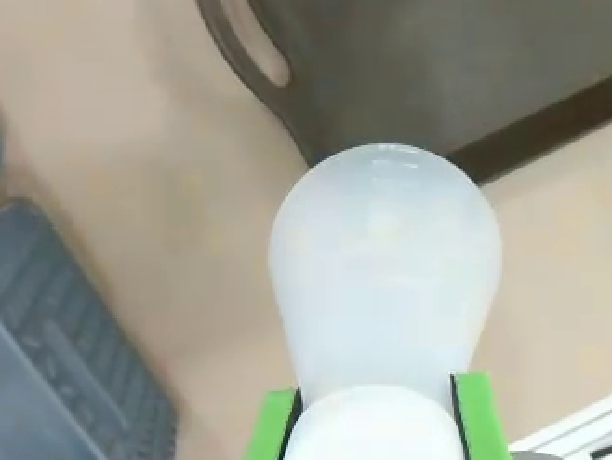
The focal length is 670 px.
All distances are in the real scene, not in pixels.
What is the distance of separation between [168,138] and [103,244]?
3.30 inches

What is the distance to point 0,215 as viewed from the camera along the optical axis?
0.36 m

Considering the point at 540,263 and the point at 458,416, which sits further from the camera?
the point at 540,263

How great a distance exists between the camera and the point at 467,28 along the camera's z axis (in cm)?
37.9

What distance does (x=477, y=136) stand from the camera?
1.322 feet

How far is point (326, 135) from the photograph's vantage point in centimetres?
39.8

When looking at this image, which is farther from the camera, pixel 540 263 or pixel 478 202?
pixel 540 263

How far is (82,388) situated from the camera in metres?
0.35

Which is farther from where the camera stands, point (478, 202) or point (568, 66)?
point (568, 66)

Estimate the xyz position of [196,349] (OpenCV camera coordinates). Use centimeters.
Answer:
(-7.5, 8.1, 45.4)

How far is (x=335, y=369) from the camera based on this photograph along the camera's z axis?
14.5 centimetres

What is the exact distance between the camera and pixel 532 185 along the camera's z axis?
1.376 feet

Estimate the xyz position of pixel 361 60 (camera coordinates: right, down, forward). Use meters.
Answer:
(0.032, -0.099, 0.385)

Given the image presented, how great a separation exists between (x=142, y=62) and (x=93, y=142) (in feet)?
0.19

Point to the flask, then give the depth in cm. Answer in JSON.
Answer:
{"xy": [385, 267], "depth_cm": 17.3}

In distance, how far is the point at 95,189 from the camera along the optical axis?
16.22 inches

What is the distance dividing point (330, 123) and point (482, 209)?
19.1 centimetres

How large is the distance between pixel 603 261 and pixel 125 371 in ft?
1.09
